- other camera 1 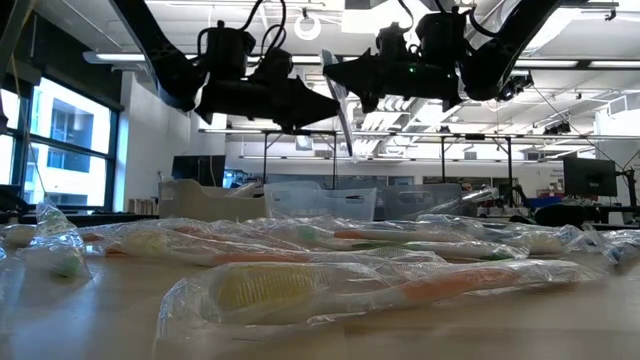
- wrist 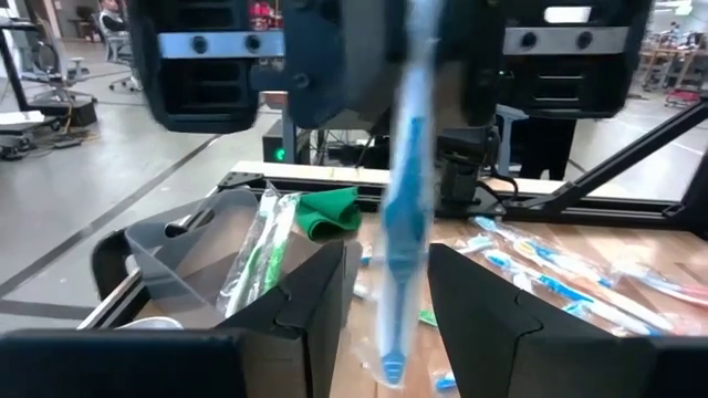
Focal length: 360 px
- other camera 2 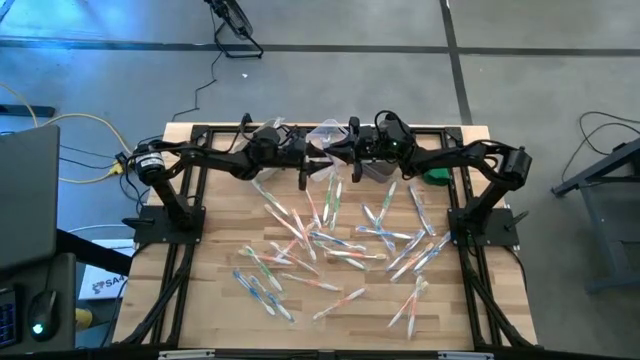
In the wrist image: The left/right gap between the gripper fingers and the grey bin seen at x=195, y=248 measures 0.189 m to the left.
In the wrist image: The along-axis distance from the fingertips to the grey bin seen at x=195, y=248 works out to 0.257 m.
